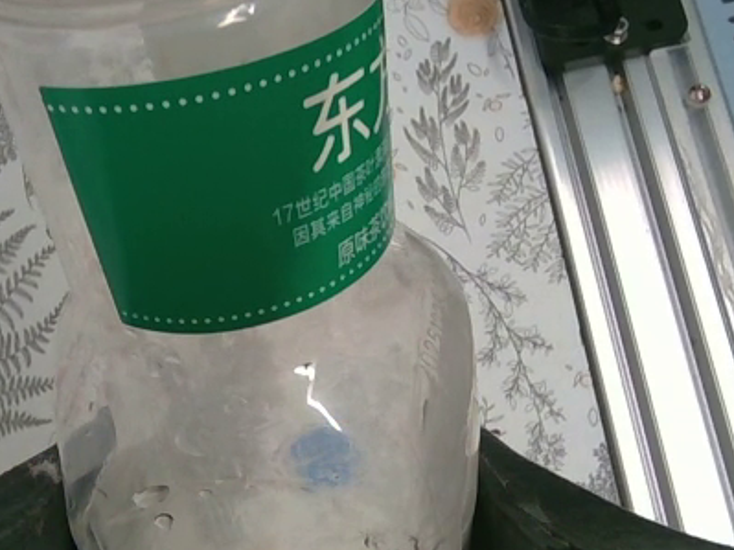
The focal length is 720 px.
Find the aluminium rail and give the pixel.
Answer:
(707, 243)

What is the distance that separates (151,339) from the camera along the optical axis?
0.074 meters

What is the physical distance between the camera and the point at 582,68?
390 mm

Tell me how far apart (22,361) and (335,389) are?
1.102 feet

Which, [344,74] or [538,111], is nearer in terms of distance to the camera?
[344,74]

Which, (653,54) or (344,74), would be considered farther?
(653,54)

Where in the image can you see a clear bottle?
(236, 206)

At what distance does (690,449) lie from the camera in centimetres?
33.0

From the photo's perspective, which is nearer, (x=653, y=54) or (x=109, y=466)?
(x=109, y=466)

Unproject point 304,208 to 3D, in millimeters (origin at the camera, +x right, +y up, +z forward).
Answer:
(-6, 6, 68)

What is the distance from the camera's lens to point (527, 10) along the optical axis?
1.274 feet

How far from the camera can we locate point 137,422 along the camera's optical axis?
78 millimetres

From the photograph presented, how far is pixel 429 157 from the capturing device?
38.0 centimetres

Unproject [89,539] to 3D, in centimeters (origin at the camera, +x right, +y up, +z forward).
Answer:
(-3.4, -3.3, 8.4)

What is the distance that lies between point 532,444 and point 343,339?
0.276m

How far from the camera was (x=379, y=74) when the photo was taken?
0.230ft

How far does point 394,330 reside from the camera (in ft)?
0.276

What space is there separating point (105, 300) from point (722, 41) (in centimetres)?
39.2
